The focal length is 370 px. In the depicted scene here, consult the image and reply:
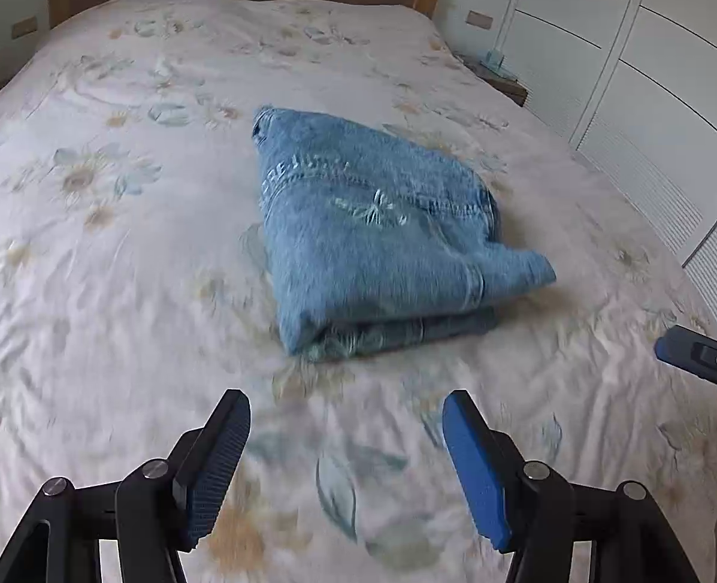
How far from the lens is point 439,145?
594 millimetres

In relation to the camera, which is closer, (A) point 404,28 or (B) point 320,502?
(B) point 320,502

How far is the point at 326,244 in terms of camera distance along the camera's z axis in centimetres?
27.8

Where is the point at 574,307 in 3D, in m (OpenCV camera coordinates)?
(0.268, 0.018, 0.399)

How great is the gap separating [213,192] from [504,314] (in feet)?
1.155

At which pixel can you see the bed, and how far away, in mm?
(42,256), 289 mm

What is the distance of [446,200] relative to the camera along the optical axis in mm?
363

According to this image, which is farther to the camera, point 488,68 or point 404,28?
point 488,68

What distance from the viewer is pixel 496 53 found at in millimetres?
1671

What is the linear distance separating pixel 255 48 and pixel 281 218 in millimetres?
880

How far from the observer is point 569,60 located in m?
1.244

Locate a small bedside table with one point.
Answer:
(502, 82)

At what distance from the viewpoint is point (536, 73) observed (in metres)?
1.474

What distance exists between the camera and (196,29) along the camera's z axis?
0.831m

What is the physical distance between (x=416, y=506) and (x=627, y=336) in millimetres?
362

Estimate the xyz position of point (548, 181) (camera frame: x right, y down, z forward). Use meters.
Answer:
(0.358, -0.206, 0.602)

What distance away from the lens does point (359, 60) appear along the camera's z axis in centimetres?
89.8

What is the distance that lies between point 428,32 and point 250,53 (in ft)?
2.522

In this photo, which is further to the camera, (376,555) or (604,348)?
(604,348)
